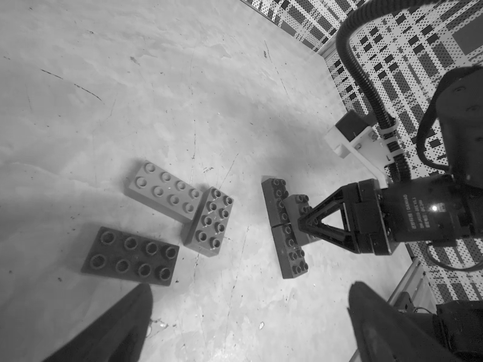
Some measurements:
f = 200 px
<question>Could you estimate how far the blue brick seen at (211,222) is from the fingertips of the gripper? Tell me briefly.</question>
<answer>Approximately 11.9 centimeters.</answer>
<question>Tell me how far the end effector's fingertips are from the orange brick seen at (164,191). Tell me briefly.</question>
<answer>13.3 centimeters in a straight line.</answer>
